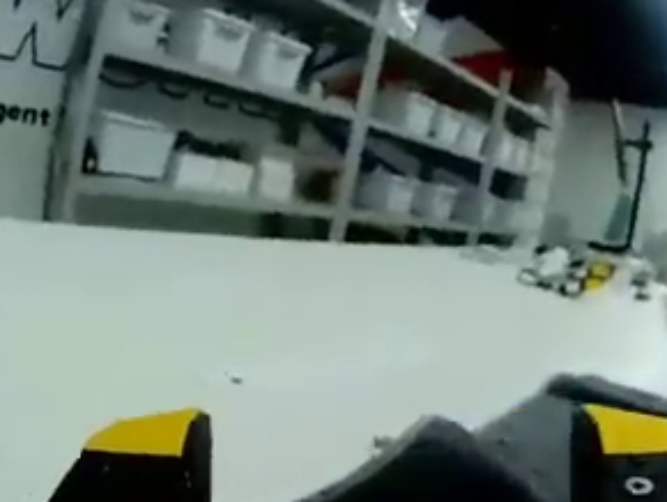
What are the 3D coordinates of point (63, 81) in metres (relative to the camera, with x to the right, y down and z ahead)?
(-1.400, -0.806, 2.105)

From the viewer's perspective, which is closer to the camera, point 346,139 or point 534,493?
point 534,493

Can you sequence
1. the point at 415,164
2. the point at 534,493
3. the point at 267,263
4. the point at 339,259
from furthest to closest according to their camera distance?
the point at 415,164 > the point at 339,259 > the point at 267,263 > the point at 534,493

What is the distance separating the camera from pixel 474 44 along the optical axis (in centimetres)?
437.3

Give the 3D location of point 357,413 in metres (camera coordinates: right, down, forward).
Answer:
(0.018, 0.140, 0.405)

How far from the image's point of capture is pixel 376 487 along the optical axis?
24.6 centimetres

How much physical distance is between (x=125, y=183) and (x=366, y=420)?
1.90 m

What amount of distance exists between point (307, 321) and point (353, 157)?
214.7 cm

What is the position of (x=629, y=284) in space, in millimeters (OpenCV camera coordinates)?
(939, 129, 1360)

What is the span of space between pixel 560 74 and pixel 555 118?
0.69 m

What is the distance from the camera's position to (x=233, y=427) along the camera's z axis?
34.4 centimetres

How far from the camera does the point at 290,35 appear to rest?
2.92 metres

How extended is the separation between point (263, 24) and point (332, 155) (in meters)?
1.08

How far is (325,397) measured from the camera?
0.42m

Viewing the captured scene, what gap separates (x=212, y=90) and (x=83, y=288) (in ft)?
7.69

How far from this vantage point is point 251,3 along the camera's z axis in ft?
8.45

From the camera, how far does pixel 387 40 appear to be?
2.81 meters

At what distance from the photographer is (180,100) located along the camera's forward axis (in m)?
2.57

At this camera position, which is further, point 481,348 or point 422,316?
point 422,316

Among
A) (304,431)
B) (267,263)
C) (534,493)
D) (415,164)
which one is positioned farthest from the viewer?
(415,164)

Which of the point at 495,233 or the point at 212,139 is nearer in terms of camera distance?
the point at 212,139

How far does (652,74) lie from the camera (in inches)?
169.41

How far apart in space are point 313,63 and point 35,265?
9.323ft
